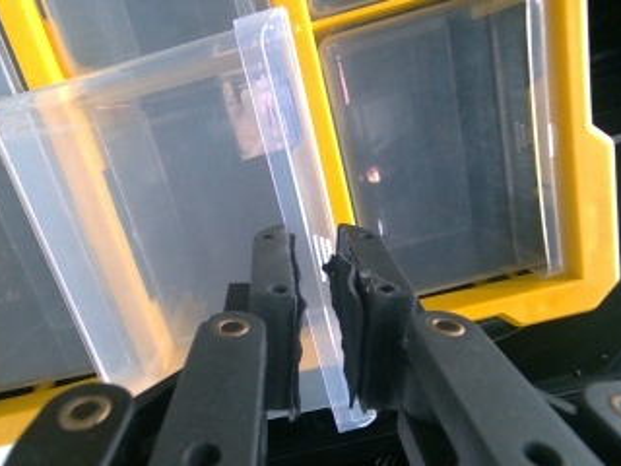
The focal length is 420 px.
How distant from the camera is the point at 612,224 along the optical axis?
0.173 m

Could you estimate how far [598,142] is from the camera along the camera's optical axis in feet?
0.535

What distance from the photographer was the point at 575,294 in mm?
180

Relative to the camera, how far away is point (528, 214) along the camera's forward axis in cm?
17.9

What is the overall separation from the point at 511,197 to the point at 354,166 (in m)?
0.066

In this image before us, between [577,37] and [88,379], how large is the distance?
238 millimetres

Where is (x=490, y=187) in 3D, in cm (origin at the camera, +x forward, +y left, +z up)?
(17.8, -7.3, 1.9)

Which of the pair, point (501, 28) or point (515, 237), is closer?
point (501, 28)

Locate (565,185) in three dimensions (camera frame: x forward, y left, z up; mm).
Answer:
(168, -97, 18)

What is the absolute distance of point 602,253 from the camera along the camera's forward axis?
0.176 meters

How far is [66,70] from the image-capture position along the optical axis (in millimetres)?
150

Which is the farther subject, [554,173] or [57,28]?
[554,173]

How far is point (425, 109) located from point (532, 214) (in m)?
0.061

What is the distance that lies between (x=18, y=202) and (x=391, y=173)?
0.151m

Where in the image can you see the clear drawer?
[158,195]

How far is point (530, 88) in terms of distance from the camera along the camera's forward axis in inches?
6.35

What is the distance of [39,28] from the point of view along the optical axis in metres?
0.143
